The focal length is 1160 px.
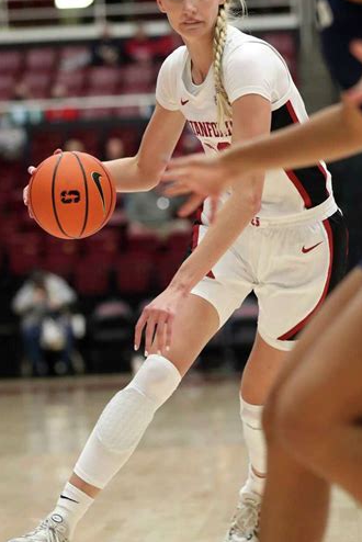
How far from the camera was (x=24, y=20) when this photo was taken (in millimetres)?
20357

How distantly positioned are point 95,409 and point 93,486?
6.14 metres

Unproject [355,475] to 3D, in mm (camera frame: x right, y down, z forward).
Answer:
(330, 386, 2193)

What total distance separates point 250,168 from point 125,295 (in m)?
11.6

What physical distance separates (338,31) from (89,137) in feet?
41.7

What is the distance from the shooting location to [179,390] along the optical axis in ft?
38.1

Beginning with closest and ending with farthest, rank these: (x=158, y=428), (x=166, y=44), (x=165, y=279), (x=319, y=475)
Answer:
(x=319, y=475), (x=158, y=428), (x=165, y=279), (x=166, y=44)

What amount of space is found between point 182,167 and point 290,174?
6.16 ft

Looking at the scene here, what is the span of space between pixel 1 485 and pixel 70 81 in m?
11.0

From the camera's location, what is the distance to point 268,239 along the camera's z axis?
4.16 m

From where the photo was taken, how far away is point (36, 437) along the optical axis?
8.42 meters

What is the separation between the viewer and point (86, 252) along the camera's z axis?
1421 cm

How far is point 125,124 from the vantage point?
49.6 feet

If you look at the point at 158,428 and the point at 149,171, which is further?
the point at 158,428

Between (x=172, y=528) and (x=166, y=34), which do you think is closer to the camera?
(x=172, y=528)

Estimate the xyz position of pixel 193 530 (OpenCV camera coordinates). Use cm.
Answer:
(5, 104, 468)

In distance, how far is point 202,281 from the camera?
13.4 ft

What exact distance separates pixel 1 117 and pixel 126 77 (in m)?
1.88

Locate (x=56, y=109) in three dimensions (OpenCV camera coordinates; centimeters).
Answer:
(-165, -215, 1541)

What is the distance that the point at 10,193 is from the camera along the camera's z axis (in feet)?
48.2

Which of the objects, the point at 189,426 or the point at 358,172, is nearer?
the point at 189,426

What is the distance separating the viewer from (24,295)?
13.4 metres

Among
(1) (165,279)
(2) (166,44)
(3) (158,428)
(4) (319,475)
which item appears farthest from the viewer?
(2) (166,44)
